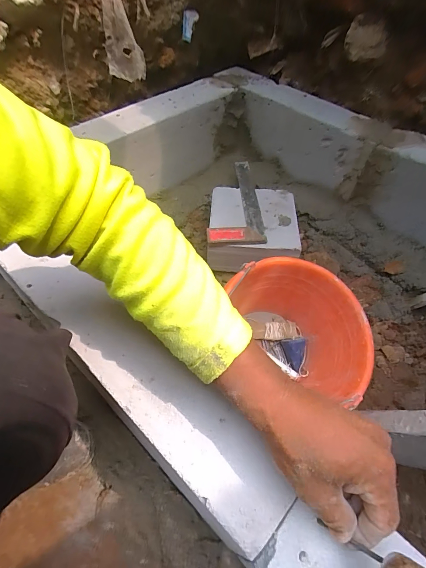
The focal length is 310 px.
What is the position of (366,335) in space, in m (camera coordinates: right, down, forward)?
(0.241, 0.081, 0.486)

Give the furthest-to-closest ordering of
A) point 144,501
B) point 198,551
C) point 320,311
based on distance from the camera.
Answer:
point 320,311 → point 144,501 → point 198,551

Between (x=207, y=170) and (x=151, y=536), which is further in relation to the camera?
(x=207, y=170)

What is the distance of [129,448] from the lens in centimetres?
44.8

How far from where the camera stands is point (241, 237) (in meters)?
0.653

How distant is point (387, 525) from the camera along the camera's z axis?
8.21 inches

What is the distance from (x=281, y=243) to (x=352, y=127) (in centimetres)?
32.5

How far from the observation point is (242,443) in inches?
11.30

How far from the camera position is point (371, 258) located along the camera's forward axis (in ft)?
2.464

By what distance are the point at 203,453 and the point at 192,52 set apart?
2.745 feet

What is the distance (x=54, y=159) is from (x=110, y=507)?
0.474m

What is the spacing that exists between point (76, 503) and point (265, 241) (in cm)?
55.2

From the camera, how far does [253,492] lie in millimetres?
263

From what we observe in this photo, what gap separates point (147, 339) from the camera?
34.6 cm

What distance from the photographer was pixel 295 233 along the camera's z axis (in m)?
0.667

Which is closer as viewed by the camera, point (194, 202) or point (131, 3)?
point (131, 3)

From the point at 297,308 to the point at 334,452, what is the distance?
39.9cm

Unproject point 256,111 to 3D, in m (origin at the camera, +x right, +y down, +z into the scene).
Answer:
(0.113, -0.451, 0.810)

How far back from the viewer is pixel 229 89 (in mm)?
790

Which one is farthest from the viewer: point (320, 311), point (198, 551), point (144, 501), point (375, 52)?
point (375, 52)

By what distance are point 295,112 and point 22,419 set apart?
81.6 centimetres

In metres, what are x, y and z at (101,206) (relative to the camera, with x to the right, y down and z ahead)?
(-0.081, -0.056, 0.224)

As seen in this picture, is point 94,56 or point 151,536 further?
point 94,56
